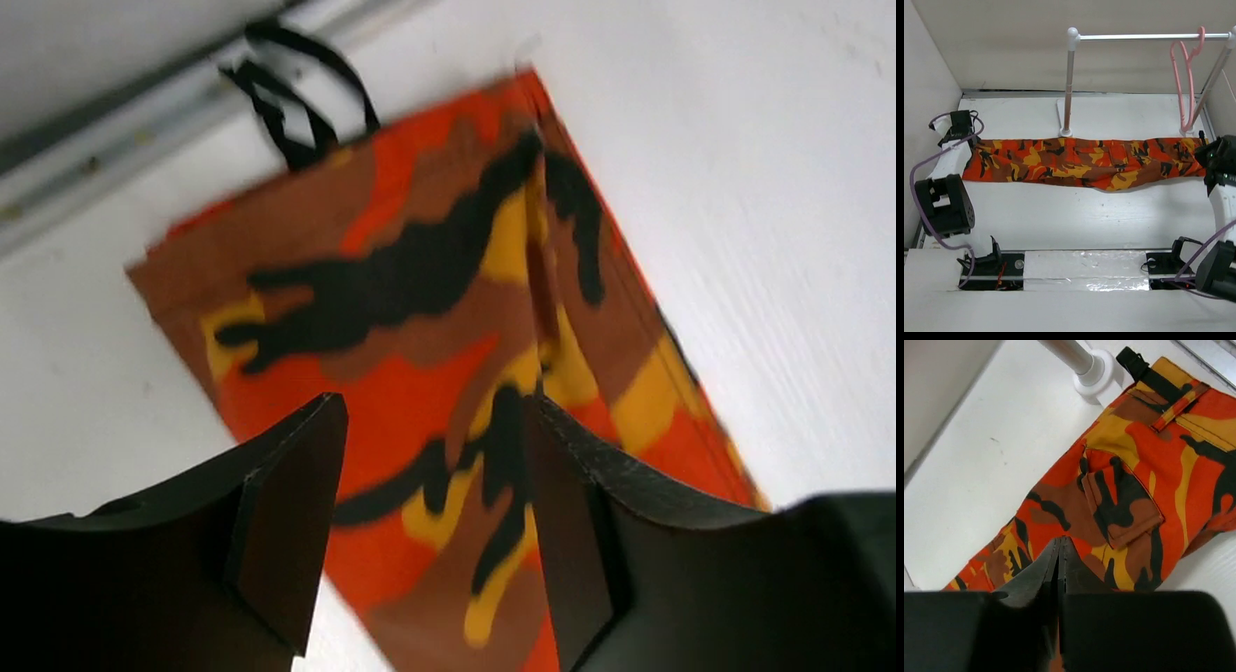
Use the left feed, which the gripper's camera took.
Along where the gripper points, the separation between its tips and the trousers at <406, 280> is 9.2 centimeters.
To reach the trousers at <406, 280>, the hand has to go left.
